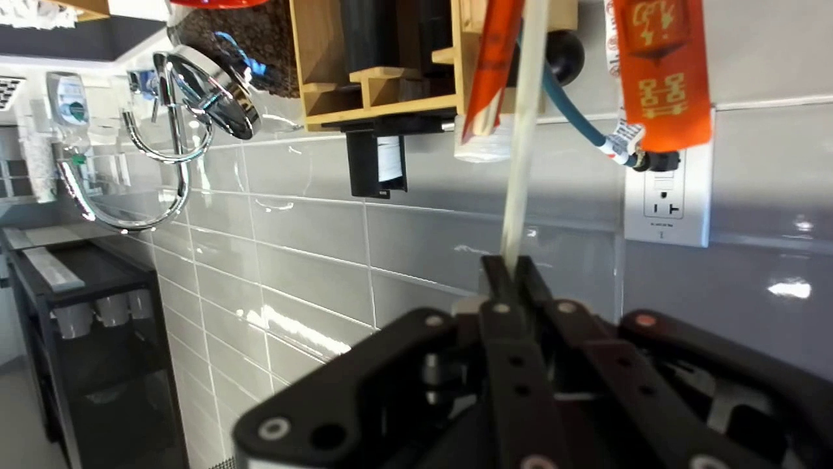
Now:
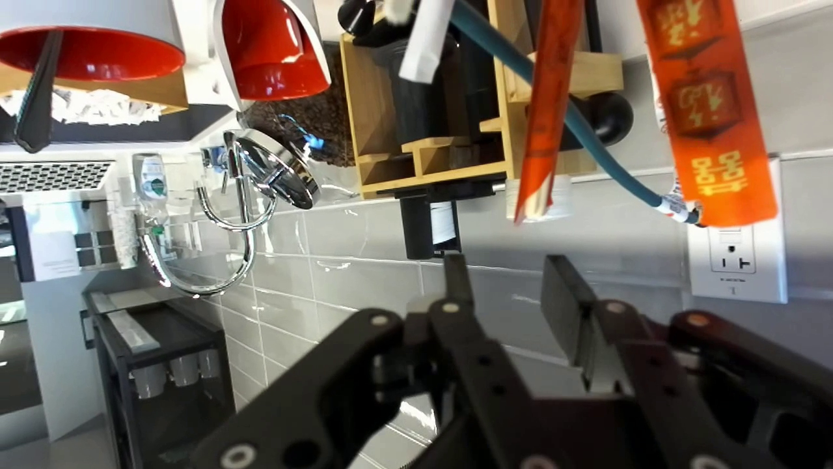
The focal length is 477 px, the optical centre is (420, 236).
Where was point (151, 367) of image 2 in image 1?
[76, 307]
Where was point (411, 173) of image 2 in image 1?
[359, 105]
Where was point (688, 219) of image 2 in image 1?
[628, 161]
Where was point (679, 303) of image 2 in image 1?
[611, 246]
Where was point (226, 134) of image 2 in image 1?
[156, 56]
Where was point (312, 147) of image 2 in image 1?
[253, 73]
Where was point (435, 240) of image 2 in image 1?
[380, 177]
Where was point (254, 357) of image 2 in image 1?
[189, 298]
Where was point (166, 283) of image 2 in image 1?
[90, 216]
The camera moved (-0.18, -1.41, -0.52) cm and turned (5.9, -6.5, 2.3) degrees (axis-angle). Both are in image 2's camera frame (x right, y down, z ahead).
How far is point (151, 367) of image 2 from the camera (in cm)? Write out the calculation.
In image 1: (76, 307)
Lens distortion: small
With the camera's turn undone = (76, 307) rotated by (-5.9, 6.5, -2.3) degrees = (150, 363)
Disparity in y = 363 − 367 = -4 px, too small to triangulate
Depth ≈ 157.9 cm
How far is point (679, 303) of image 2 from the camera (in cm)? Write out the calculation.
In image 1: (611, 246)
Lens distortion: small
With the camera's turn undone = (611, 246) rotated by (-5.9, 6.5, -2.3) degrees = (680, 288)
Disparity in y = 288 − 303 = -15 px
Pixels from centre = 288 − 236 = 52 px
Depth = (focal length × move down − pixels from centre × move ahead) ÷ disparity = (477 × (-1.41) − 52 × (-0.52)) ÷ (-15) = (-672.57 − (-27.04)) ÷ (-15) = -645.53 ÷ (-15) = 43.0 cm
